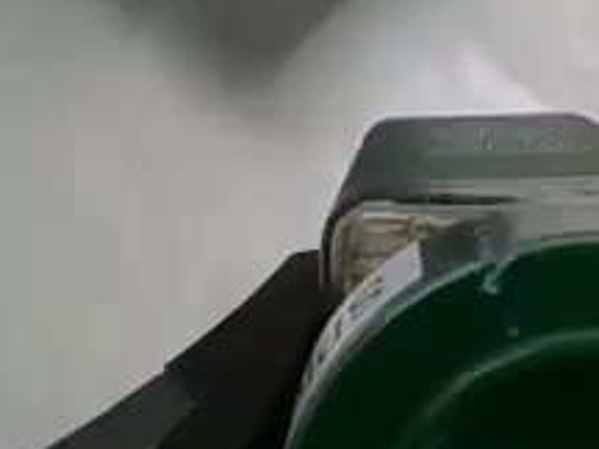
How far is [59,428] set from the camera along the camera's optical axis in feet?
1.281

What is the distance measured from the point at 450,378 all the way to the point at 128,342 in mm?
338

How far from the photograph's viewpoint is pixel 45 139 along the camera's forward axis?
0.429m

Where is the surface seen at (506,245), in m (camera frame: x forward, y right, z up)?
(0.065, 0.015, -0.002)

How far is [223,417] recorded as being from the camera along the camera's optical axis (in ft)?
0.230

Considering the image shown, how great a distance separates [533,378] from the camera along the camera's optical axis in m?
0.062

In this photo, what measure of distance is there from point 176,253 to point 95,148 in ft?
0.218

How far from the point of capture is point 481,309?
0.207 ft

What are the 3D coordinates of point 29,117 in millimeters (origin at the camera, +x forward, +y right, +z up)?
(436, -123, 50)

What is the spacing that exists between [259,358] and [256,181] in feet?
1.015

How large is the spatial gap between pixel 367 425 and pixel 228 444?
0.033 feet

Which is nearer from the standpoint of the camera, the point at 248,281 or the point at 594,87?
the point at 594,87

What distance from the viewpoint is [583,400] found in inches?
2.42

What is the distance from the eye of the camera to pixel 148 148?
41.0cm

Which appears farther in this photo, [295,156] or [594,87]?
[295,156]

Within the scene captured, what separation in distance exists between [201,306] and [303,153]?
0.075 m

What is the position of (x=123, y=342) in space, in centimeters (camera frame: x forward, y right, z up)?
(39.1, -7.0, -4.8)

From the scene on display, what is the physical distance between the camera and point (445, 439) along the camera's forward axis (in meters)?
0.063

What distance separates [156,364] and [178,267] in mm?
40

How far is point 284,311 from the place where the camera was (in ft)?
0.297
